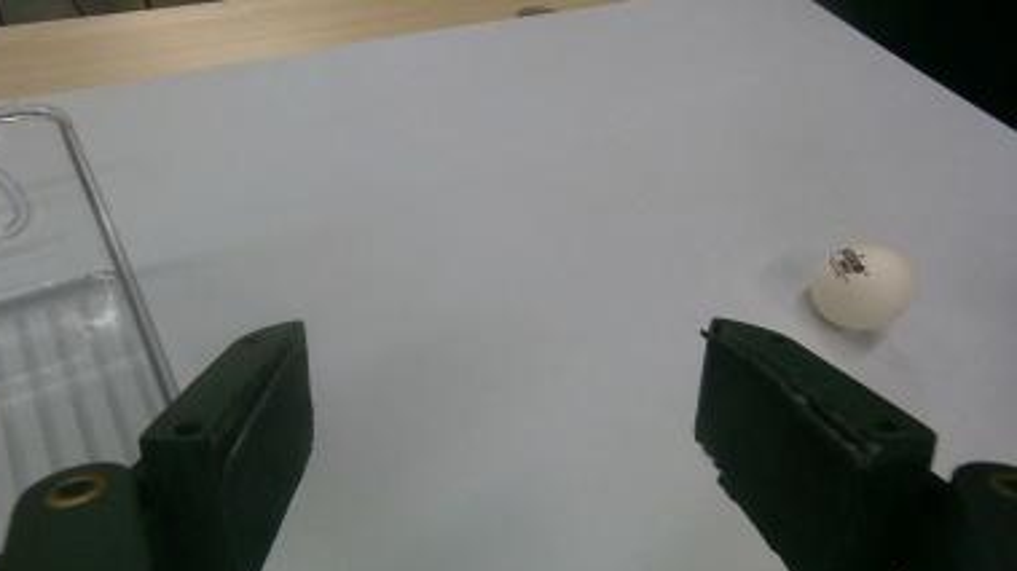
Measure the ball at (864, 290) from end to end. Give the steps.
Real span ≈ 3.8 cm
Opposite edges: (830, 256), (893, 318)
Span in pixels = √((893 - 830)² + (318 - 256)²) = 88 px
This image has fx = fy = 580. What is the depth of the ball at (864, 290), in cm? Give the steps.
Depth = focal length × real span / span in pixels = 580 × 3.8 / 88 = 25.0 cm
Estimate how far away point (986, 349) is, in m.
0.29
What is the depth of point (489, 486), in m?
0.21
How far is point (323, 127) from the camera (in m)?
0.30
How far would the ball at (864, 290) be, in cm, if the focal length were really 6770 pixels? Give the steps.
Depth = focal length × real span / span in pixels = 6770 × 3.8 / 88 = 292.3 cm
